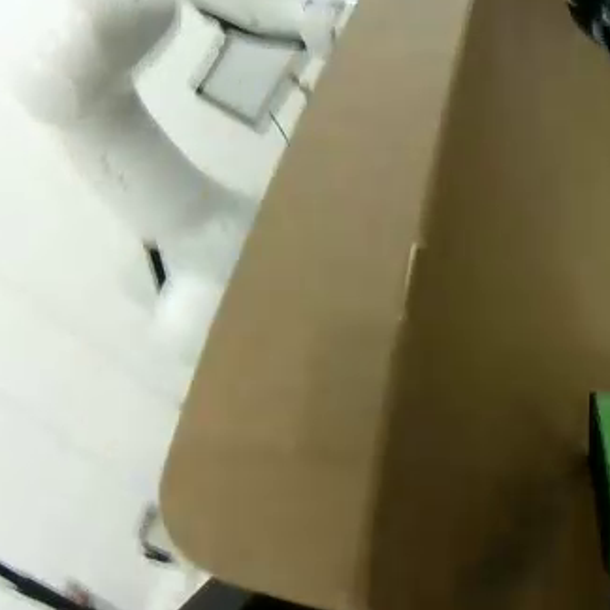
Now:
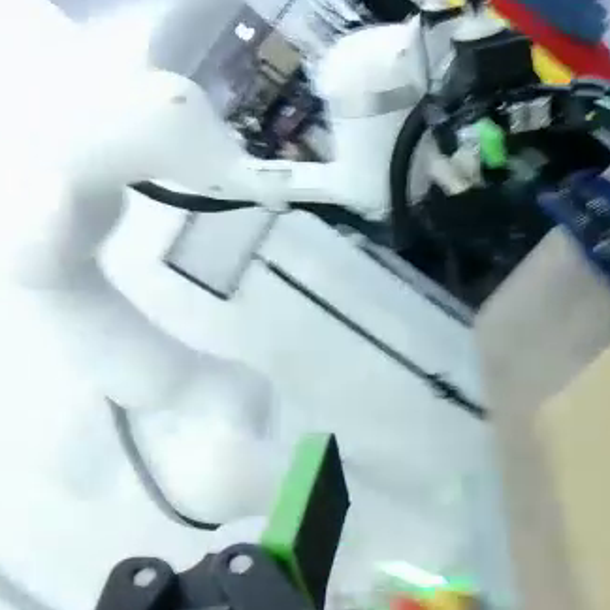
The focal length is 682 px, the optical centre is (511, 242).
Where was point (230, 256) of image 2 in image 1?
[263, 81]
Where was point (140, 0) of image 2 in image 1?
out of view
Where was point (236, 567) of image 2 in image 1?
on the gripper
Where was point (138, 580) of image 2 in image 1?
on the gripper
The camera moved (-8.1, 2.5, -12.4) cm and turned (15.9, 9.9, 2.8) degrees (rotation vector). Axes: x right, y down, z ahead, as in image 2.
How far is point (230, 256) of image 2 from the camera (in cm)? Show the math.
In image 1: (263, 81)
Lens distortion: too large to triangulate
Depth ≈ 100.2 cm
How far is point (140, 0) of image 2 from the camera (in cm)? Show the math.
In image 1: out of view, so can't triangulate
Depth ≈ 348.7 cm
